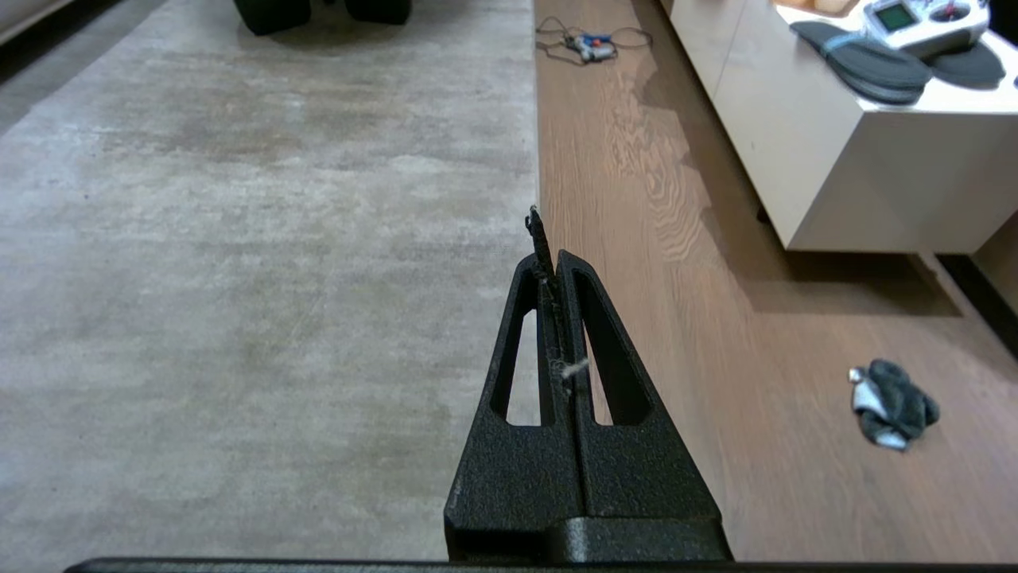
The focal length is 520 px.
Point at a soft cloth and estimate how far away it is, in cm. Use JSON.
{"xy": [895, 408], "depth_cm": 84.6}
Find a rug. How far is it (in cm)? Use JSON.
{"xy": [270, 188], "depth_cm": 123.9}
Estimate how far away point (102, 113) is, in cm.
143.5
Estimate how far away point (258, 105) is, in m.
1.492
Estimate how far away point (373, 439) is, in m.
0.826
